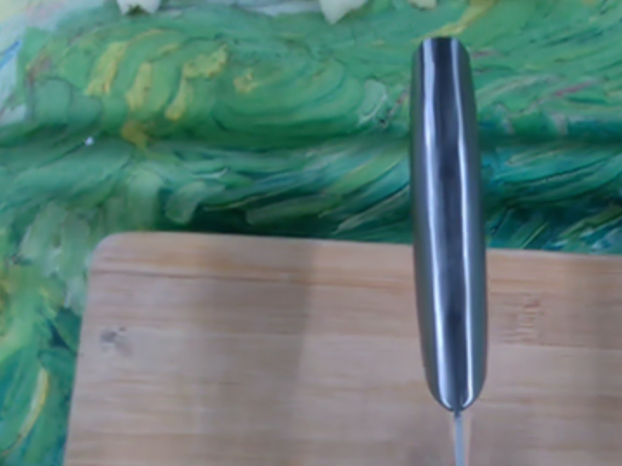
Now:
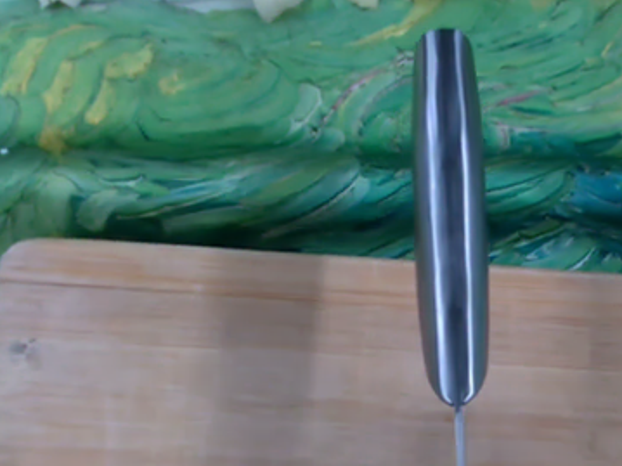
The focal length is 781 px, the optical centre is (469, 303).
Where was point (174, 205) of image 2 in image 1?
[258, 195]
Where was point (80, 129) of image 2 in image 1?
[160, 123]
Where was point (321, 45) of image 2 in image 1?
[388, 47]
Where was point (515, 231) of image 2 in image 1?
[580, 219]
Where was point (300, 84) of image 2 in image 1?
[365, 80]
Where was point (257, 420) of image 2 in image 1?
[340, 403]
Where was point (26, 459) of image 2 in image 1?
[115, 445]
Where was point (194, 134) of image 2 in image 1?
[270, 131]
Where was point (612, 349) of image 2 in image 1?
out of view
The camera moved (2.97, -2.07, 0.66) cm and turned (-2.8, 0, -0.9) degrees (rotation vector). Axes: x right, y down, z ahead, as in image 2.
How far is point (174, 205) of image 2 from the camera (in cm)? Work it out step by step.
Same point in image 1: (258, 195)
Lens distortion: small
With the camera's turn undone = (258, 195) rotated by (2.8, 0, 0.9) degrees = (258, 152)
Disparity in x = 258 - 174 = 84 px
Pixels from centre = 258 - 469 = -211 px
Depth = (focal length * move right - pixels from centre * move ahead) / disparity = (781 * 2.97 - (-211) * 0.66) / 84 = (2319.57 - (-139.26)) / 84 = 2458.83 / 84 = 29.3 cm
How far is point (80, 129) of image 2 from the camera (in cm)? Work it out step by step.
Same point in image 1: (160, 123)
Lens distortion: small
With the camera's turn undone = (160, 123) rotated by (2.8, 0, 0.9) degrees = (159, 77)
Disparity in x = 159 - 80 = 79 px
Pixels from centre = 159 - 469 = -310 px
Depth = (focal length * move right - pixels from centre * move ahead) / disparity = (781 * 2.97 - (-310) * 0.66) / 79 = (2319.57 - (-204.6)) / 79 = 2524.17 / 79 = 32.0 cm
